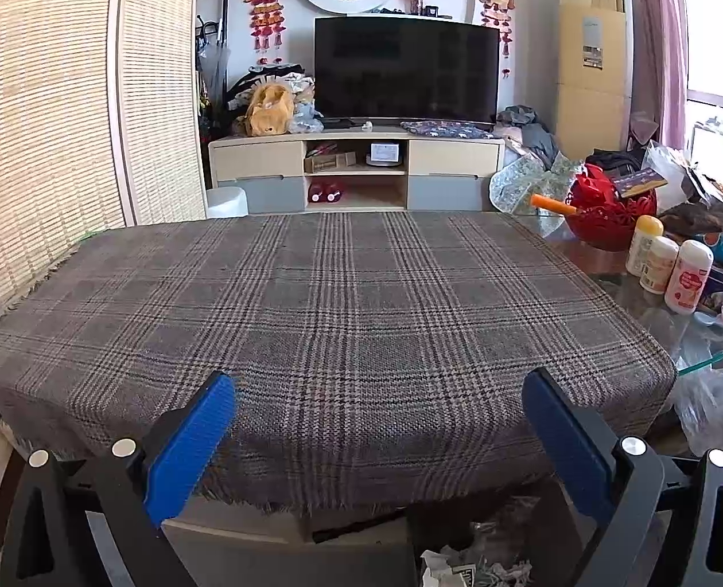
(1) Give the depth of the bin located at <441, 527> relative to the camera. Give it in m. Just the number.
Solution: 0.342
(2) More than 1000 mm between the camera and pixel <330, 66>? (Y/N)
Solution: Y.
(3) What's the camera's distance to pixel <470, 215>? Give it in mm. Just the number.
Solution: 707
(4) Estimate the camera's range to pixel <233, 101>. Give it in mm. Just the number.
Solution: 1607
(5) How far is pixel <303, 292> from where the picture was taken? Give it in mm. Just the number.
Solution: 445
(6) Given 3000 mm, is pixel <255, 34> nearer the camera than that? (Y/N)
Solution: Y.
